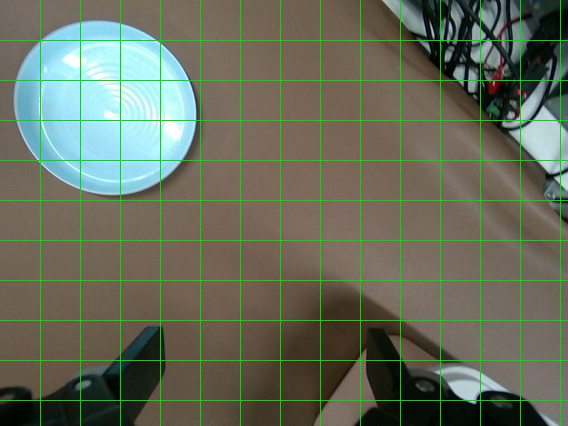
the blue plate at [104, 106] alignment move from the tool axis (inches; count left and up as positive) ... 8, 7
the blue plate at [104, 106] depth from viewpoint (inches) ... 15
